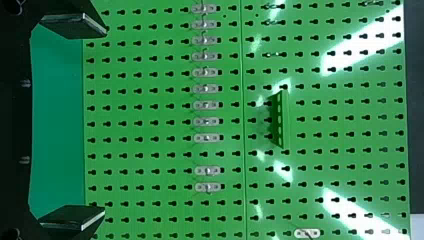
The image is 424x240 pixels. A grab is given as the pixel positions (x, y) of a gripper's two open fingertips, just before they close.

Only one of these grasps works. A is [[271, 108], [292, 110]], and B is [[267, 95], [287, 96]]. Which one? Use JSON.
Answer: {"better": "A", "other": "off_balance"}

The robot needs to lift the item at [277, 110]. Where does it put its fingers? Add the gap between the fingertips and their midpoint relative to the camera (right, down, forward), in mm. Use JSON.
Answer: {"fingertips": [[271, 117], [292, 116]], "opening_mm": 61, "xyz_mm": [195, -15, 609]}

